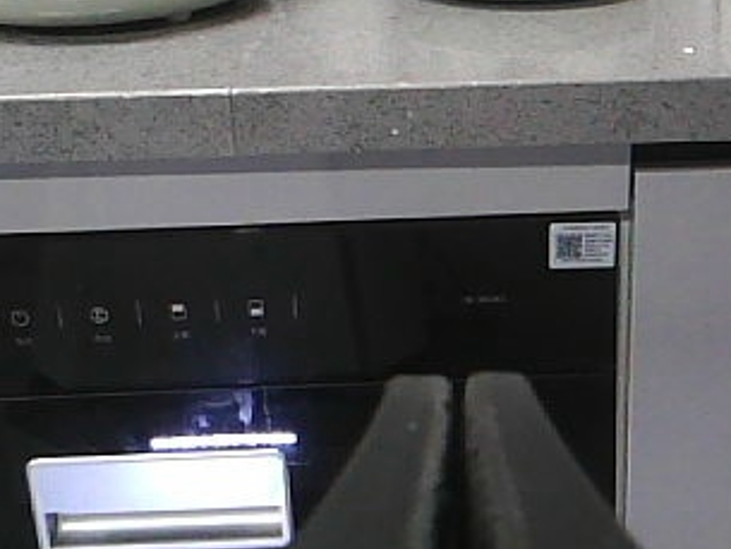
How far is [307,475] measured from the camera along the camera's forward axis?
2.625 ft

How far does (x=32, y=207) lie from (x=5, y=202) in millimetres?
15

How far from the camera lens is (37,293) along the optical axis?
2.451 feet

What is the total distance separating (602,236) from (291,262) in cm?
18.9

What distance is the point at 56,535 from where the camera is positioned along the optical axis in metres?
0.83

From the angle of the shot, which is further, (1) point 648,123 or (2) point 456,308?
(2) point 456,308

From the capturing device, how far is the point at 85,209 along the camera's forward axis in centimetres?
71.7

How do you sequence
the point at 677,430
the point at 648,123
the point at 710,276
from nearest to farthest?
the point at 648,123 → the point at 710,276 → the point at 677,430

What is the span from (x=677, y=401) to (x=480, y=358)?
5.05 inches

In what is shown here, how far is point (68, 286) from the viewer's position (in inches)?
29.27

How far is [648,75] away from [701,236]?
0.356 ft

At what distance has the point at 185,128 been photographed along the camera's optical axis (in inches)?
26.59

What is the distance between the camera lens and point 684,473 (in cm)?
77.8

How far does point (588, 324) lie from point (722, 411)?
0.347 ft

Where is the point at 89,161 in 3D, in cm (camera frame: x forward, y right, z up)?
(69.6, -15.8, 6.5)

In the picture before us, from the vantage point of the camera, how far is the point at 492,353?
75.1 cm

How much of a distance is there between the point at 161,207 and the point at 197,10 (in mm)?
189

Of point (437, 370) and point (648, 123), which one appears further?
point (437, 370)

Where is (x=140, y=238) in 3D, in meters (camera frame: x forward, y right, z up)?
(0.727, -0.134, 0.022)

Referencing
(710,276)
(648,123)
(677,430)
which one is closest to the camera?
(648,123)

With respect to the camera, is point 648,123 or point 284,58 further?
point 284,58

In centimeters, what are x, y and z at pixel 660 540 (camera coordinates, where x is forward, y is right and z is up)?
(80.4, 19.7, -17.8)

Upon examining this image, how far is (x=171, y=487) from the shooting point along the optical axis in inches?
31.85
